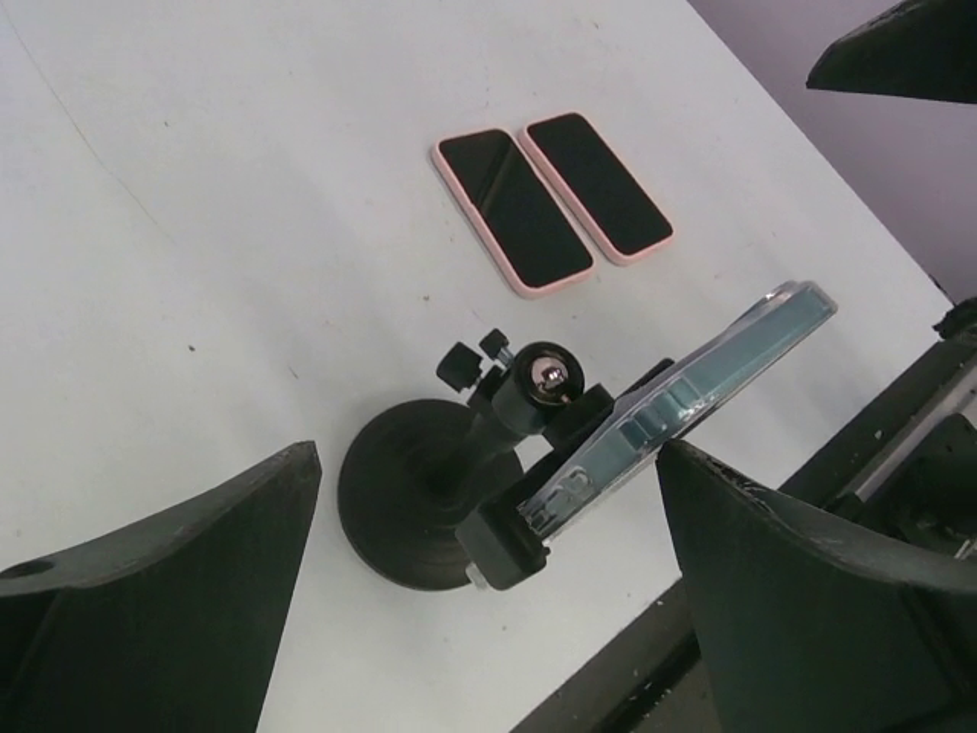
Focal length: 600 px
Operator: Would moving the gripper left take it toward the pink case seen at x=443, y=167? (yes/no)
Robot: Yes.
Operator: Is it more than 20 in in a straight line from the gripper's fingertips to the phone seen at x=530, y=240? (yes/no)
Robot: No.
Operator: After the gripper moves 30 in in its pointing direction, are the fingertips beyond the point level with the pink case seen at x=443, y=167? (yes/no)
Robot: Yes.
